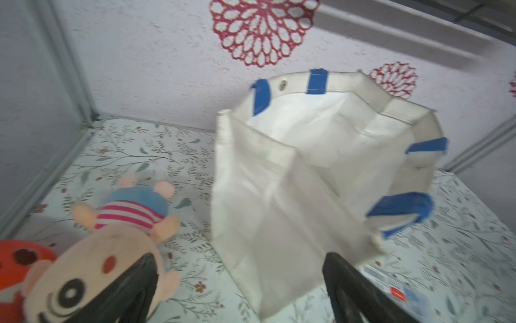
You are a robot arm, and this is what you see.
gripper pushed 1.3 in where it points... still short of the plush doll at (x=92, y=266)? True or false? True
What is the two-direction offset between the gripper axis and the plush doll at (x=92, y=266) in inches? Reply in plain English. The lateral and vertical move bringing the gripper in line with the plush doll at (x=92, y=266) is 5.8 in left and 3.0 in down.
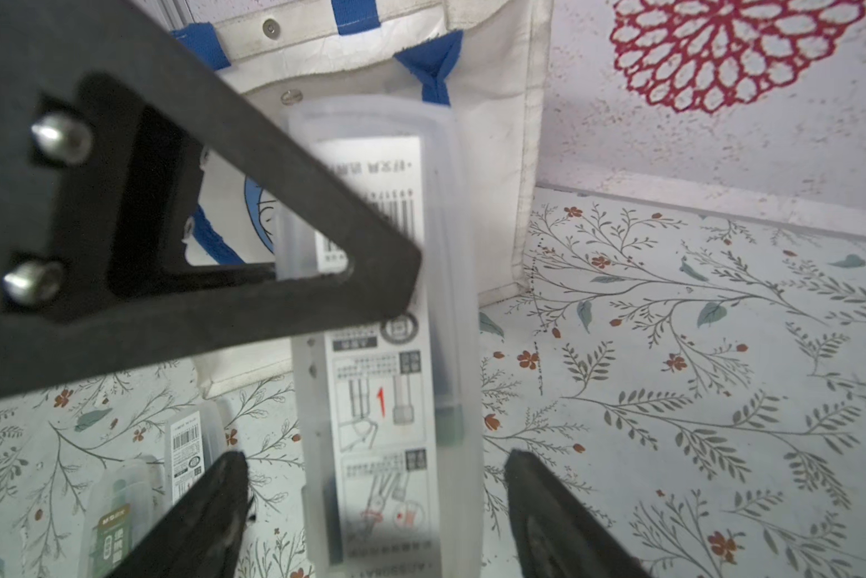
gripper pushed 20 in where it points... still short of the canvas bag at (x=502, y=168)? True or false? False
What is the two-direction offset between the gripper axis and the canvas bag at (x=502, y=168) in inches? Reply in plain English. The lateral and vertical move bringing the gripper in line with the canvas bag at (x=502, y=168) is 3.7 in right and 0.8 in up.
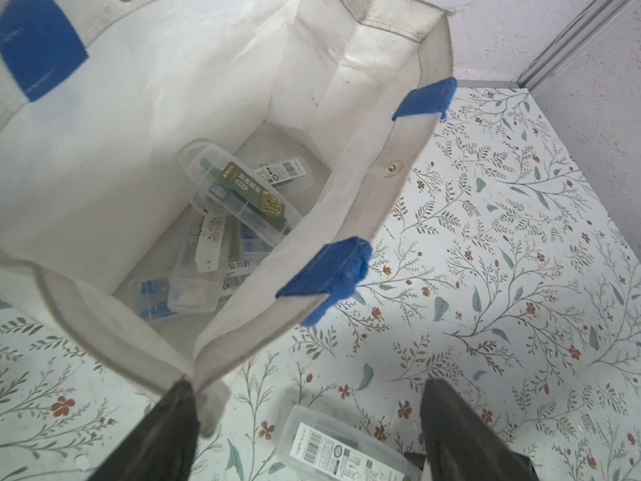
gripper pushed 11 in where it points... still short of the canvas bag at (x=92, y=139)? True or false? False
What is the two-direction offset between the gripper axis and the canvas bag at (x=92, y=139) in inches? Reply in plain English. The lateral and vertical move bringing the gripper in line with the canvas bag at (x=92, y=139) is 5.7 in left and 0.9 in up.
